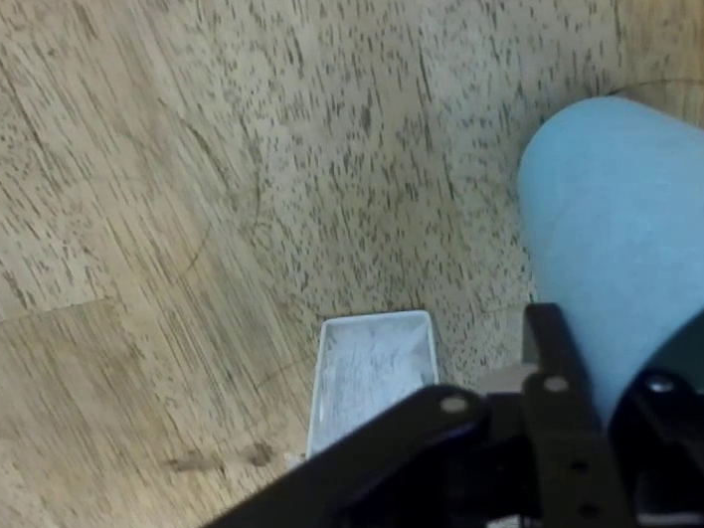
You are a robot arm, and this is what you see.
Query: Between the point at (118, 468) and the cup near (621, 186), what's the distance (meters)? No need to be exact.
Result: Approx. 0.24 m
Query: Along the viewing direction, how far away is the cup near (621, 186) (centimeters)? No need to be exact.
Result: Approx. 16 cm
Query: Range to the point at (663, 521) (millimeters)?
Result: Approx. 92 mm
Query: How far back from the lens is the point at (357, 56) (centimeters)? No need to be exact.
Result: Approx. 23 cm
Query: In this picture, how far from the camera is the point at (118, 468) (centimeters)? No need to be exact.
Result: Approx. 31 cm
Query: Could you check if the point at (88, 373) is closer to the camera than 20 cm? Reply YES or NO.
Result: NO
